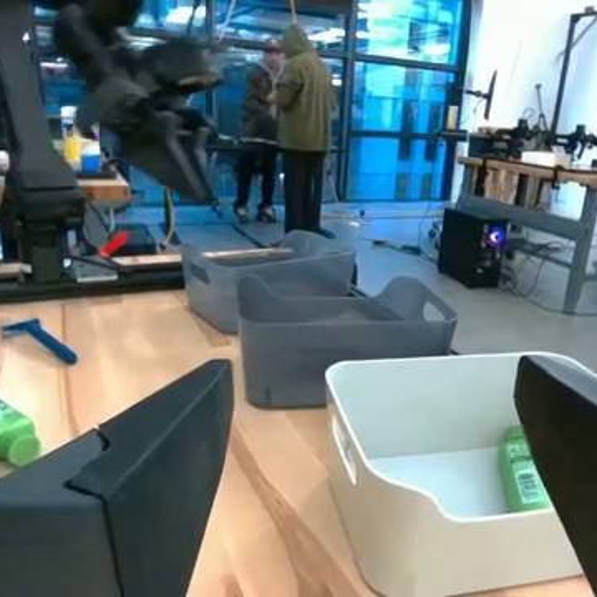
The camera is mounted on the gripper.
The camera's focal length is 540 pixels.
If the gripper moves 0.089 m in the direction it points, is it still short of the green pack @ [519, 470], or not? (Y/N)
Y

Looking at the image, is the green pack @ [519, 470] situated on the gripper's left or right?
Should be right.

In this wrist-cam shot, should you move up or down to point straight at the green pack @ [519, 470]?
I'd say down.

